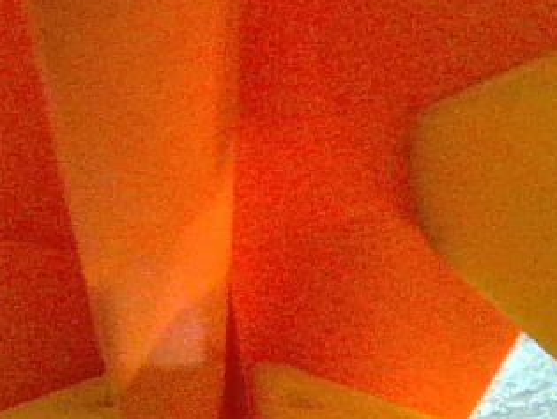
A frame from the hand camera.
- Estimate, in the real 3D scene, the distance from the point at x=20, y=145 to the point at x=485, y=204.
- Approximately 5.3 centimeters.
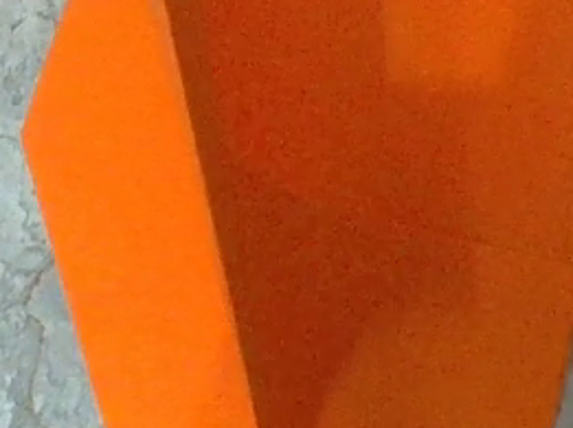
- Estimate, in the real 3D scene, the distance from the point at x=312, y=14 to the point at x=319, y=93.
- Approximately 1.2 centimeters.
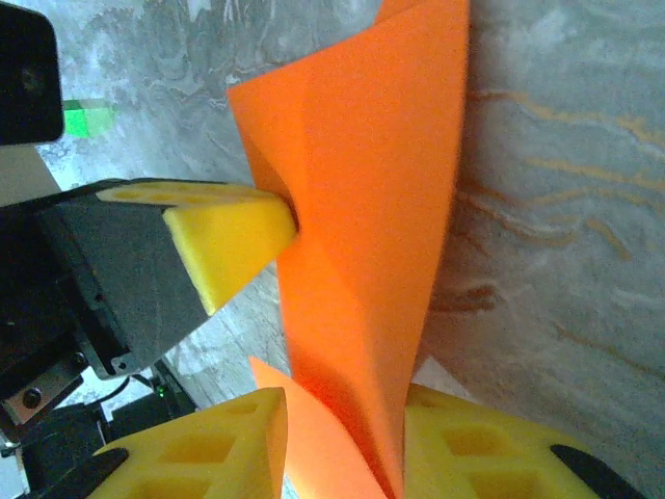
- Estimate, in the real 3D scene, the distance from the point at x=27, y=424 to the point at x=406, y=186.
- Approximately 13.1 centimeters.
